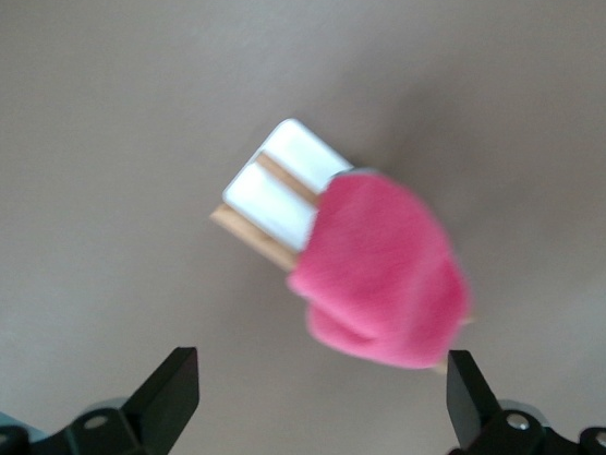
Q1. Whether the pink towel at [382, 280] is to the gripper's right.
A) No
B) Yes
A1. B

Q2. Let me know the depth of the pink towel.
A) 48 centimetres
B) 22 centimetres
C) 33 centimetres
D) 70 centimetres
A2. C

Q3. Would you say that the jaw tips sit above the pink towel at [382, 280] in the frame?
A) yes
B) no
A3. B

